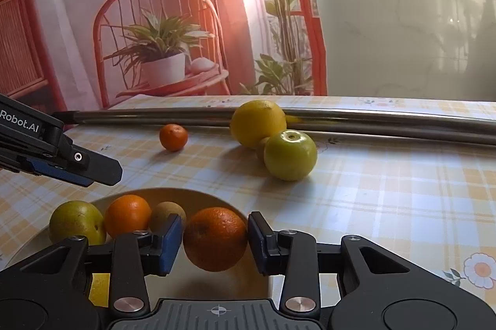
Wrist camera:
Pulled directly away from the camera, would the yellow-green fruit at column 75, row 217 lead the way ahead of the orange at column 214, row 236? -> yes
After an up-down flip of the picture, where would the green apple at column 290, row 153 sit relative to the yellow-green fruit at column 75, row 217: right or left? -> right
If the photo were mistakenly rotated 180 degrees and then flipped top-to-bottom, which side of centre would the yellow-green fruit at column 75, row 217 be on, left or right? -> right
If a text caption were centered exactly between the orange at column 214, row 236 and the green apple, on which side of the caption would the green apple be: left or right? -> right
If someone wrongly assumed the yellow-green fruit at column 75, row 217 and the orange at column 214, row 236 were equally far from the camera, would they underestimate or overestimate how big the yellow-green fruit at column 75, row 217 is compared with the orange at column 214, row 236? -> underestimate
